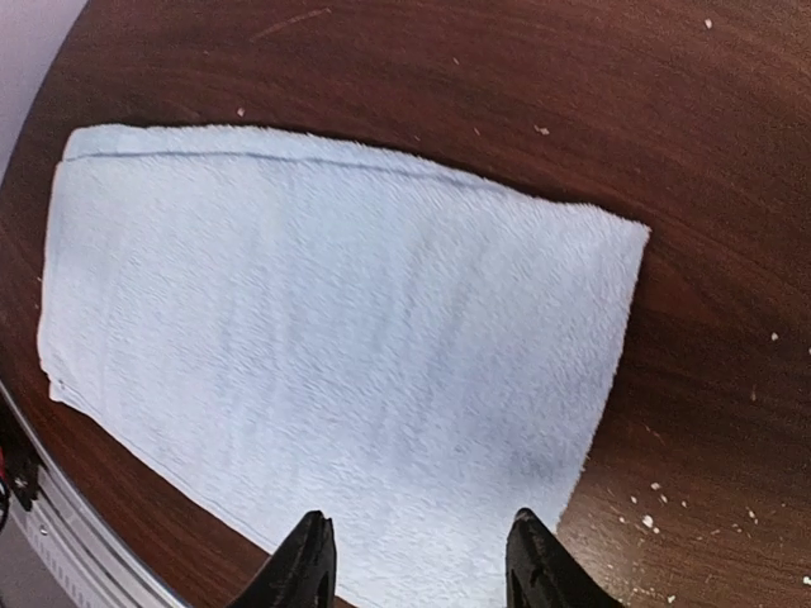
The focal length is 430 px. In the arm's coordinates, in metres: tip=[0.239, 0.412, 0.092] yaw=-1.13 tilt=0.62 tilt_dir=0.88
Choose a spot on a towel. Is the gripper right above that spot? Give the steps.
Towel: pixel (370, 336)
Spot straight below the gripper: (466, 470)
Error right in the picture ≈ -0.037 m
Error up in the picture ≈ 0.052 m
Picture right, in the arm's axes = (cos(yaw), sin(yaw)) = (cos(-1.13), sin(-1.13)) = (0.427, -0.904)
Picture up, in the arm's axes = (-sin(yaw), cos(yaw)) = (0.904, 0.427)
Move = error right × picture right + error up × picture up = -0.037 × (0.427, -0.904) + 0.052 × (0.904, 0.427) = (0.031, 0.056) m
Target = tip + move = (0.239, 0.412) + (0.031, 0.056) = (0.270, 0.468) m
Distance to move = √(0.031² + 0.056²) = 0.064 m
Lined up (within 0.02 m)? 0.064 ≥ 0.02, so no
